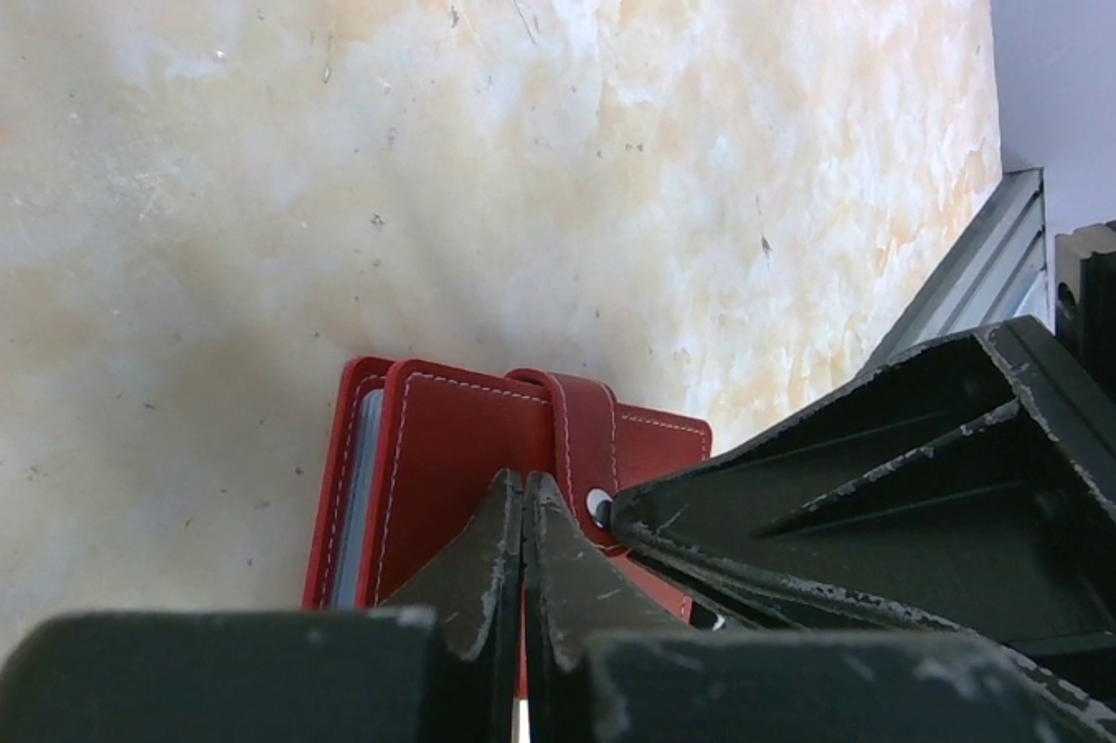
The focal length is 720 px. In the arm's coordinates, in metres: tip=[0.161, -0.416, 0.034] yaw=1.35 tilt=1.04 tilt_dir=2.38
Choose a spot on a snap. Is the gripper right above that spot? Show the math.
Snap: pixel (600, 504)
Going straight down, the gripper lands at: (454, 475)
Error right in the picture ≈ 0.020 m
Error up in the picture ≈ -0.006 m
Picture right, in the arm's axes = (cos(yaw), sin(yaw)) = (cos(1.35), sin(1.35)) = (0.219, 0.976)
Picture up, in the arm's axes = (-sin(yaw), cos(yaw)) = (-0.976, 0.219)
Move = error right * picture right + error up * picture up = 0.020 * (0.219, 0.976) + (-0.006) * (-0.976, 0.219) = (0.010, 0.018) m
New position = tip + move = (0.161, -0.416) + (0.010, 0.018) = (0.171, -0.398) m
Distance to move = sqrt(0.010^2 + 0.018^2) = 0.021 m
Lined up (within 0.02 m)? 0.021 >= 0.02, so no
